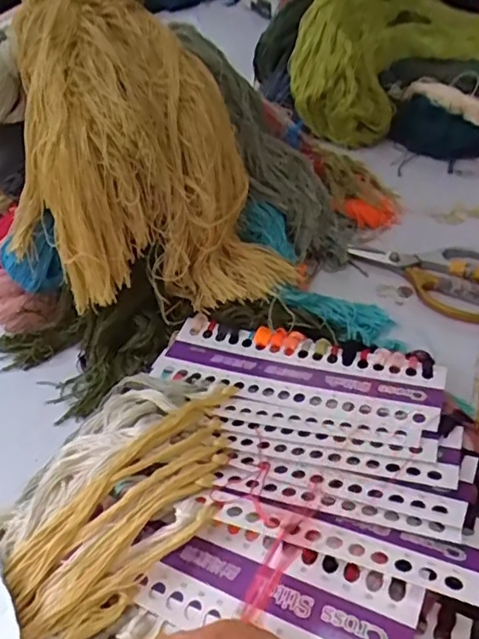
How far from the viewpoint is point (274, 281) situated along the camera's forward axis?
574 mm

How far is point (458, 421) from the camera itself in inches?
18.21

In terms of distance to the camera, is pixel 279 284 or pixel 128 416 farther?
pixel 279 284

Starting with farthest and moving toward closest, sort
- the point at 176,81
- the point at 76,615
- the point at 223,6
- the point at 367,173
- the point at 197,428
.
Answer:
1. the point at 223,6
2. the point at 367,173
3. the point at 176,81
4. the point at 197,428
5. the point at 76,615

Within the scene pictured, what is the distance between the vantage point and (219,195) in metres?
0.543

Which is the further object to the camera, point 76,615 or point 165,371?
point 165,371

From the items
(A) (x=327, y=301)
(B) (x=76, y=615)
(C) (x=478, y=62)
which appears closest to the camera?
(B) (x=76, y=615)

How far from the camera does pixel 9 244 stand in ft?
1.878

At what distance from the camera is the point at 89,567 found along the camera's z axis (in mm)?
372

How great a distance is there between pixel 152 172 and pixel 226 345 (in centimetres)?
17.2

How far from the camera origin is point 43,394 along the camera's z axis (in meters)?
0.557

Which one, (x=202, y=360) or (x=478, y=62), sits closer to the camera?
(x=202, y=360)

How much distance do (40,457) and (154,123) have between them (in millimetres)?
310

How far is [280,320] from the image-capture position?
0.565 meters

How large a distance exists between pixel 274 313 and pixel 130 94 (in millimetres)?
238

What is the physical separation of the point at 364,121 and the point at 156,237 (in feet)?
1.599

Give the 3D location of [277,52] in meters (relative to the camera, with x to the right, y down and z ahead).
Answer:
(0.060, -0.422, 0.918)

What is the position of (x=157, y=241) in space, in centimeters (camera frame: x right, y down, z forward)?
(-7.9, -7.5, 55.7)

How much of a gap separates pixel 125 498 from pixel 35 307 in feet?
0.939

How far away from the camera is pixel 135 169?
1.679 feet

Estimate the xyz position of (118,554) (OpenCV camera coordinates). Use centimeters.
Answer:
(-7.6, 14.9, 37.2)

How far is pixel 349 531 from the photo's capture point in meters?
0.364

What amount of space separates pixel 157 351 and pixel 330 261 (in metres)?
0.228
